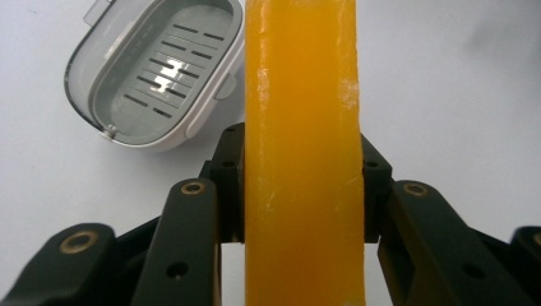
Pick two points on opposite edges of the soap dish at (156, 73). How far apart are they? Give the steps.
Physical size ~ 10.2 cm
Opposite edges: (65, 75), (236, 75)
Size in the image = 236 - 65 = 171 px
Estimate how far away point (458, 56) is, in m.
0.23
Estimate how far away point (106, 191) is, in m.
0.21
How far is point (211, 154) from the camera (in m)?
0.22
